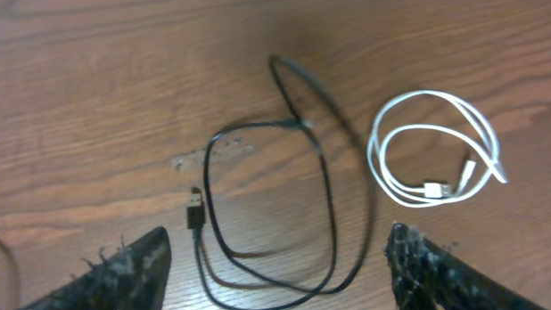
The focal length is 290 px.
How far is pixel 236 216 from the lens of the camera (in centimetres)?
28.6

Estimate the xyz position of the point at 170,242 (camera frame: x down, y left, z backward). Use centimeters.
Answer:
(8.6, 10.2, -28.2)

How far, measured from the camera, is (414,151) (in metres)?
0.294

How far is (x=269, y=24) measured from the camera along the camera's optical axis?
306mm

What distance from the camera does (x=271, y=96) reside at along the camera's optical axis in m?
0.298

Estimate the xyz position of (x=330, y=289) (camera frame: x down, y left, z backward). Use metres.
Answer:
(0.130, -0.053, -0.280)

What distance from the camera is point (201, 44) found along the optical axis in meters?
0.303

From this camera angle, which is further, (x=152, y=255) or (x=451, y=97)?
(x=451, y=97)

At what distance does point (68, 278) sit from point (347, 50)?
1.183ft

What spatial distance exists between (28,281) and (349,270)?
1.019ft

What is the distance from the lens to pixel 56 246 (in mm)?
280

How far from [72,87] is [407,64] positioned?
35.0 centimetres

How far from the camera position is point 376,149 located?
0.292 meters

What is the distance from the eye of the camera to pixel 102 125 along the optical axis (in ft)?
0.958

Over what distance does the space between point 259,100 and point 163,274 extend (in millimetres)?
228

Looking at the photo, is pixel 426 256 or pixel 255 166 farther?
pixel 255 166

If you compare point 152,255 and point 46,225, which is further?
point 46,225

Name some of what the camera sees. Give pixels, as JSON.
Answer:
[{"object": "white cable", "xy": [434, 188]}]
